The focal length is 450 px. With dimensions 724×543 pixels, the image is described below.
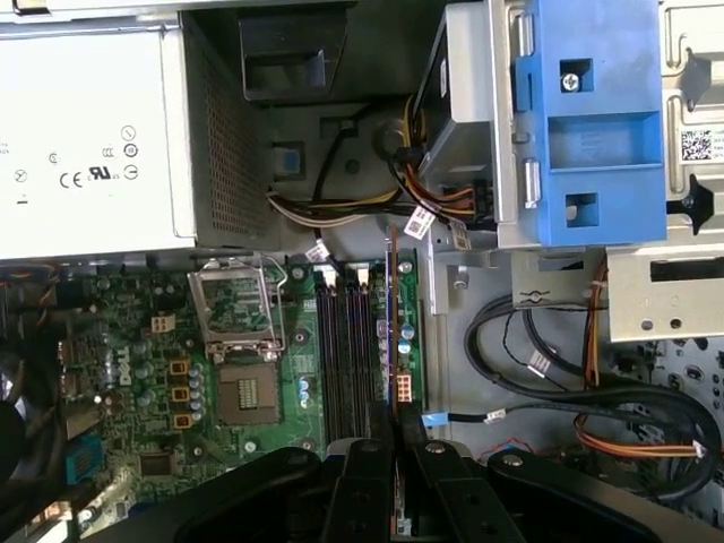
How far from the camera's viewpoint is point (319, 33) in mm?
155

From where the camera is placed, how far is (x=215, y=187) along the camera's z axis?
0.181 m

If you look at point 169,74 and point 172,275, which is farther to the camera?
point 172,275

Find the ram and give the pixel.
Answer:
(393, 307)

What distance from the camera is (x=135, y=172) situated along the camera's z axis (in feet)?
0.513

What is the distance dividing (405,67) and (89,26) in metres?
0.141

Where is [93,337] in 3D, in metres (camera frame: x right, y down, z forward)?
(-0.184, 0.042, 0.303)

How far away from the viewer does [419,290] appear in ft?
1.017

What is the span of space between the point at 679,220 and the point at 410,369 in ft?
0.608

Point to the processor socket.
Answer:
(243,341)

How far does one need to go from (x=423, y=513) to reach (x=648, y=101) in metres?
0.142

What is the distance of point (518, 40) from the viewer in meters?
0.150

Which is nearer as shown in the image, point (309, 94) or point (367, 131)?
point (309, 94)

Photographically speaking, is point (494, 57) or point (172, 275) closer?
point (494, 57)

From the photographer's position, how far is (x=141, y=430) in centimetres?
30.6

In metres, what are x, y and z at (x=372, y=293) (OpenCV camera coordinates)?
(0.006, 0.011, 0.300)

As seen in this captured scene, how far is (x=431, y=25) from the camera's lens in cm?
17.4

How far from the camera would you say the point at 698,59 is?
5.90 inches

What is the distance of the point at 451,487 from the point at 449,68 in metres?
0.131

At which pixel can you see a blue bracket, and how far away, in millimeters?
(588, 113), 143 millimeters
